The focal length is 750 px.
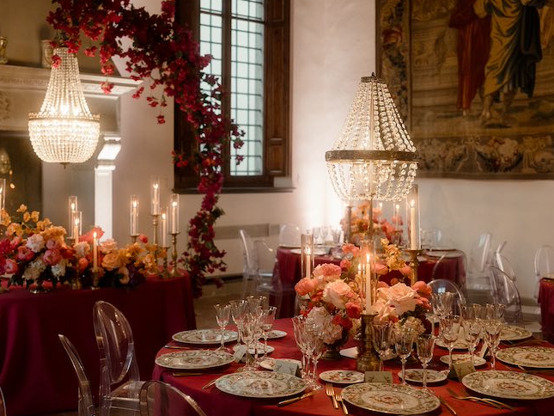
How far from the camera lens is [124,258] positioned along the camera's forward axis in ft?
17.0

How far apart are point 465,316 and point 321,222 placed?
763cm

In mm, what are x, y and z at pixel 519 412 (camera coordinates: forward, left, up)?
(2618, -840, -708)

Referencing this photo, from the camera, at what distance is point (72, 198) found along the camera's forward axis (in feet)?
17.9

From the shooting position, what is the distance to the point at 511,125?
849 centimetres

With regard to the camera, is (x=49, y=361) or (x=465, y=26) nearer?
(x=49, y=361)

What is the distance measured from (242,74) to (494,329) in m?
7.49

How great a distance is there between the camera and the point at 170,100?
8.94 metres

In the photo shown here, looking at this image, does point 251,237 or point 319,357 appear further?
point 251,237

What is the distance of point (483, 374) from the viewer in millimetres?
2953

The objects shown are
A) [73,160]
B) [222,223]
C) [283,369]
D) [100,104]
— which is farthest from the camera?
[222,223]

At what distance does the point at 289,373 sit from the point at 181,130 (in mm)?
6449

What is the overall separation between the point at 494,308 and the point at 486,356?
1.19 feet

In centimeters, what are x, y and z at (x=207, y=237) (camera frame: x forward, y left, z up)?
(713, 67, -28)

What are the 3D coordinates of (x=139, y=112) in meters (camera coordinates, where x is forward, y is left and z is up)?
(8.61, 1.59, 1.11)

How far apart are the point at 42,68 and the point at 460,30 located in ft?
16.1

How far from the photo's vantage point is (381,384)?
282 cm

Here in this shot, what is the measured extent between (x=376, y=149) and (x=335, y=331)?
2.58ft

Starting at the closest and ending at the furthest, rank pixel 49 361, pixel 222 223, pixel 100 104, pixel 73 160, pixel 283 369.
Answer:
pixel 283 369 → pixel 49 361 → pixel 73 160 → pixel 100 104 → pixel 222 223

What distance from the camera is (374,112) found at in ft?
10.4

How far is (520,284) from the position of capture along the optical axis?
338 inches

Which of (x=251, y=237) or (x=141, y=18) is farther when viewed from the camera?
(x=251, y=237)

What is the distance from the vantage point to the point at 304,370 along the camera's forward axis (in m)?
3.04
